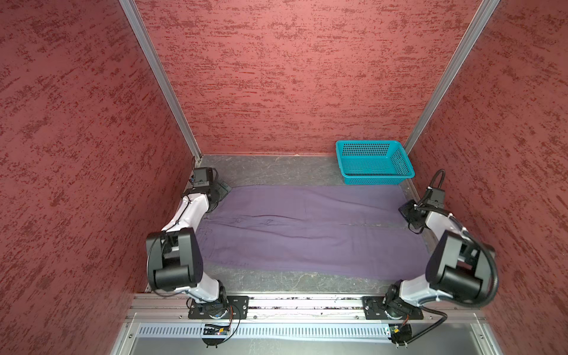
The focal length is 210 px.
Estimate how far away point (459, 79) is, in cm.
86.6
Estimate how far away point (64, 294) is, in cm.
53.4
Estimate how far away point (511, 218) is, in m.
0.66
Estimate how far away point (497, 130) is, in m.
0.70
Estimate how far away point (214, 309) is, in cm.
69.6
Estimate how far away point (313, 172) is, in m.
1.18
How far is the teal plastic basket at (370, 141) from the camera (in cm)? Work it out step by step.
Physical size ≈ 37.1 cm
Endpoints: (336, 141), (403, 141)
Apparent size = 403 - 336 = 67 px
Distance = focal length · physical size / apparent size = 210 · 37.1 / 67 = 116.3 cm
